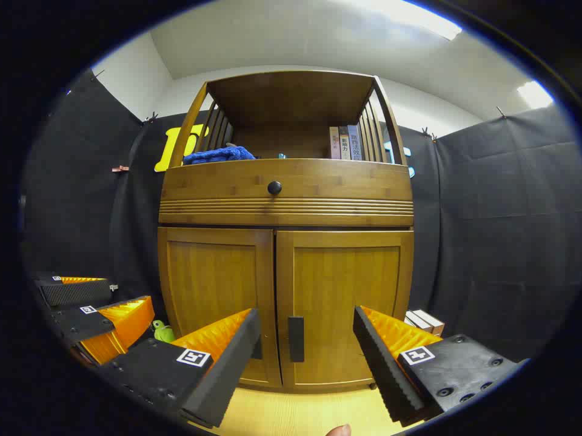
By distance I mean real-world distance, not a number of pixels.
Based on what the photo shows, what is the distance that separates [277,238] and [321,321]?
0.704 ft

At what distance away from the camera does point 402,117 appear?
1049 millimetres

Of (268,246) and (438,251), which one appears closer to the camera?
(268,246)

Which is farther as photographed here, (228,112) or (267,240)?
(228,112)

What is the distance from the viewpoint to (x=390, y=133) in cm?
41.8

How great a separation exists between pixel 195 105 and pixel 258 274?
58.1 centimetres

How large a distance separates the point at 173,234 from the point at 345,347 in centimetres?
47.9

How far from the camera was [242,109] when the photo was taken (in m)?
0.676

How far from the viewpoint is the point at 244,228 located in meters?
0.373

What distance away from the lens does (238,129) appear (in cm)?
81.2

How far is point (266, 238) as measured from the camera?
363 mm

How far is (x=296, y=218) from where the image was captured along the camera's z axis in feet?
1.191

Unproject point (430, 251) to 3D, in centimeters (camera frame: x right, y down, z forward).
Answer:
(83.3, 22.6, 92.6)

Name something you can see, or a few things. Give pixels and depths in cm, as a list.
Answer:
- shoe cabinet (285, 242): 36.0 cm

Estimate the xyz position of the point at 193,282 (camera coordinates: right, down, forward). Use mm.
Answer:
(-214, 157, 364)

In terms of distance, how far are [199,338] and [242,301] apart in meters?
0.293

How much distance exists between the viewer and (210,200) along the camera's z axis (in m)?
0.377

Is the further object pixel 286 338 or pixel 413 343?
pixel 286 338
